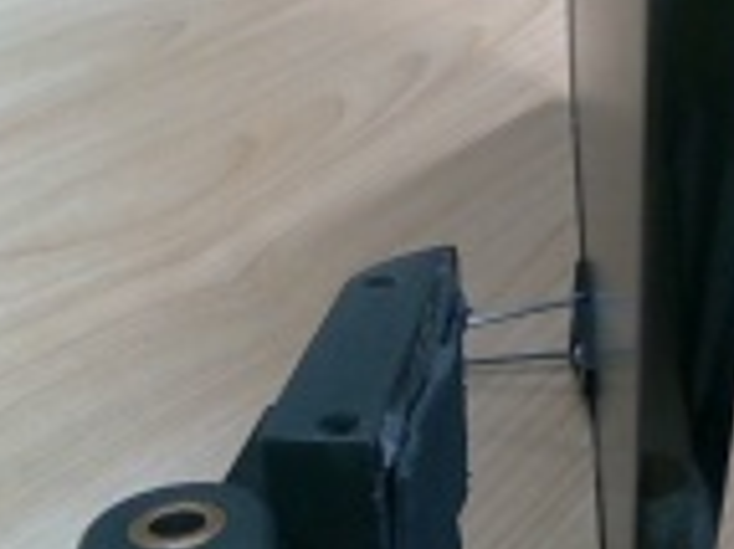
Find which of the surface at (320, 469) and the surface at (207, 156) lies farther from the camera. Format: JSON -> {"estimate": "surface at (207, 156)"}
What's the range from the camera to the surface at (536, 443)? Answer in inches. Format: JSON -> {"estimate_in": 12.9}
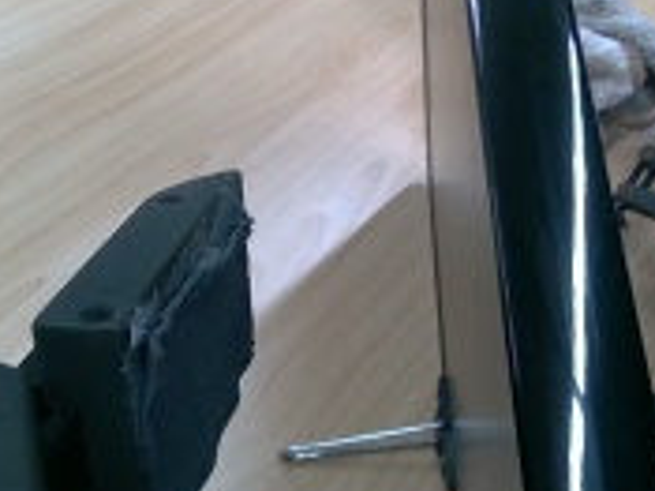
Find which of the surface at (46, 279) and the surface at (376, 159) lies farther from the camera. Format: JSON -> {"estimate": "surface at (376, 159)"}
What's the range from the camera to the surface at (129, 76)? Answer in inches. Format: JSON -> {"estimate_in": 17.0}
